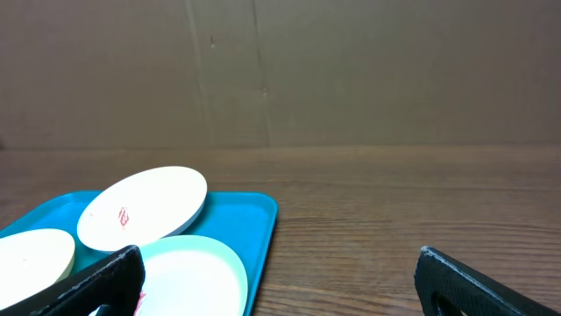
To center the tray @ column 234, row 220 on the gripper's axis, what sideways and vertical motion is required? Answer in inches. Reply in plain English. The in-plane displacement from the gripper axis to the tray @ column 234, row 220 amounts to 2.6 inches left and 7.3 inches down.
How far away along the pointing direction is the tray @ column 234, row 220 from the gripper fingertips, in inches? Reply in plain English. The forward offset of the tray @ column 234, row 220 from the gripper's fingertips along the gripper's axis is 10.5 inches.
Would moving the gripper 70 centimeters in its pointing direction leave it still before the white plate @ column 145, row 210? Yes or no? No.
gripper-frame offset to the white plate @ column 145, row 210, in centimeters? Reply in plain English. In the end effector's own frame, reaching the white plate @ column 145, row 210 takes a move of 21.1 centimeters left, 19.0 centimeters down and 29.7 centimeters forward.
